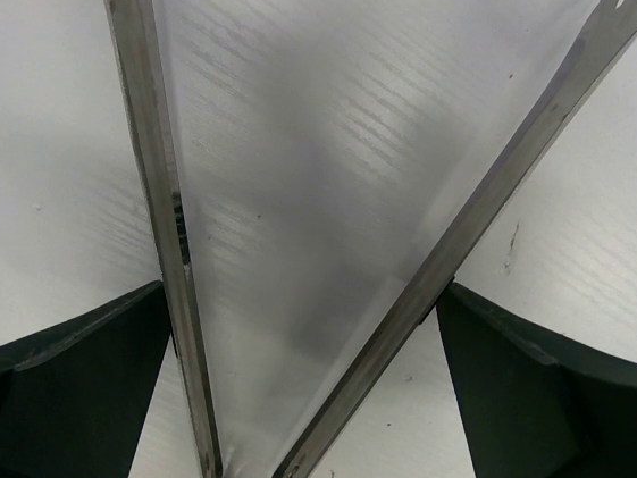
1. whether the point at column 633, row 103 is farther from the viewer than the point at column 35, row 367
(Y/N)
Y
2. Let me know the depth of the point at column 585, row 68.
13.0 centimetres
3. Tell me how far into the scene the point at column 192, row 458 sits, measured from the camera.
17.4 centimetres
4. Which is farther from the spot the photo was taken from, the point at column 258, row 70 or the point at column 218, row 365?
the point at column 218, row 365
5. Along the viewing direction, how far away is the point at column 215, row 6?
12.2 centimetres
